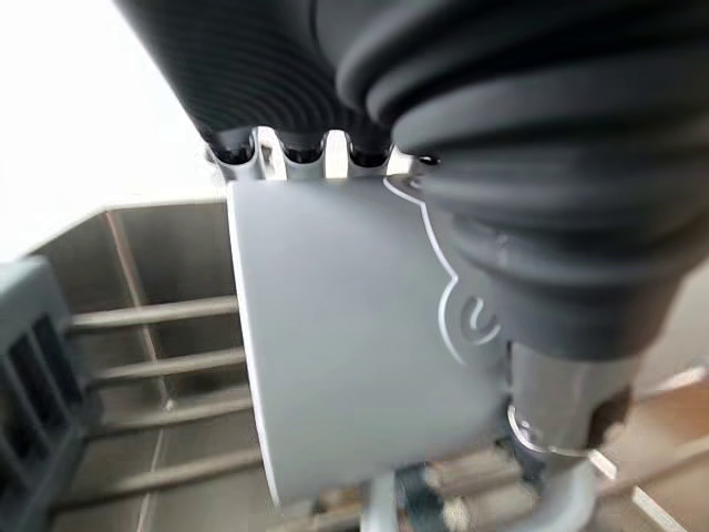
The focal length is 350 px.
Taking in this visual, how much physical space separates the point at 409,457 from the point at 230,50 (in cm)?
9.6

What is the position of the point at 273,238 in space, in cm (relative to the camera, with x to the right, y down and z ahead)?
(-2.1, -1.1, 8.0)

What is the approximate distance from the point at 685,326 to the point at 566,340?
0.07 meters

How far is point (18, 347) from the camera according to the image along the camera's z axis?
9.3 centimetres

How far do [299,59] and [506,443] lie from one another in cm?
10.4

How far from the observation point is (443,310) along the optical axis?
8.4 centimetres

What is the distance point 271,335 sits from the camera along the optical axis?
0.08 metres

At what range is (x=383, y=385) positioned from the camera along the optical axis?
8.2cm

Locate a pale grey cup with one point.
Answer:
[355, 355]

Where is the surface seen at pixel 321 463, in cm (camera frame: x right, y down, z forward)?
(-1.0, 4.3, 8.3)

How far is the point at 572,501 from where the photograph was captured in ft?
0.30

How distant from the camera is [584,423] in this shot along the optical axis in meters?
0.07

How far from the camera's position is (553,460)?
0.08 m

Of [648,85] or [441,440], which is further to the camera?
[441,440]

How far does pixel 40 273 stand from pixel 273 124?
88mm

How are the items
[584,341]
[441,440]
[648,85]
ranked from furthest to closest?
[441,440], [584,341], [648,85]

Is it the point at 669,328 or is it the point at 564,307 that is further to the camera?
the point at 669,328

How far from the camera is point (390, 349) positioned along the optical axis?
82 mm
